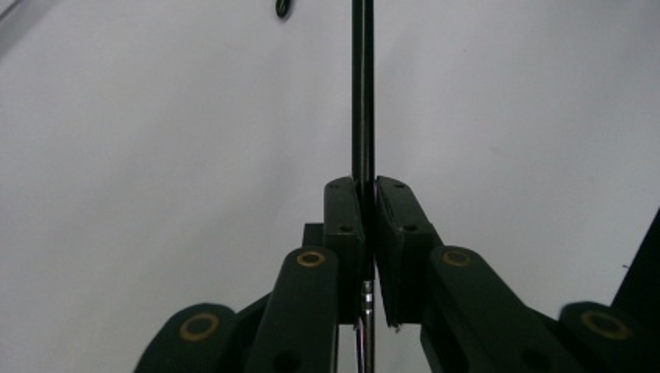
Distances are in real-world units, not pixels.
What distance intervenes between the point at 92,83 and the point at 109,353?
125 millimetres

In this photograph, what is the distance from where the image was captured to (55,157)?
15.6 centimetres

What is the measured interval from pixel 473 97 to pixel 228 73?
12.0 centimetres

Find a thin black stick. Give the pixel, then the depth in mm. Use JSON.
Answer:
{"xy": [361, 94], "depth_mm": 90}

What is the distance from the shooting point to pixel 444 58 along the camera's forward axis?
0.17m

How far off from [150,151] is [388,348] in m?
0.14

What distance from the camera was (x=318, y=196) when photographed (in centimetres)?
15.1

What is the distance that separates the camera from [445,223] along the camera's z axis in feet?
0.48

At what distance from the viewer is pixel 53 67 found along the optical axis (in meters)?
0.17

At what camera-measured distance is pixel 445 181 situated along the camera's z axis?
0.15 metres

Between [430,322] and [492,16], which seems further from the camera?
[492,16]

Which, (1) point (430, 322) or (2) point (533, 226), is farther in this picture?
(2) point (533, 226)

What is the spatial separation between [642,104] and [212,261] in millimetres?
211

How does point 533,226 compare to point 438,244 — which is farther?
point 533,226

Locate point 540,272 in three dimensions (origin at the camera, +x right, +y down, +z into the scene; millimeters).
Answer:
(89, 37, 143)

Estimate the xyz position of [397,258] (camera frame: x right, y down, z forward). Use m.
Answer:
(0.015, 0.017, 0.077)

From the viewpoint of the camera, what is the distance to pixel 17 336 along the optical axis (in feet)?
0.46

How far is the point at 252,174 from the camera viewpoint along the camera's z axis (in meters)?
0.15
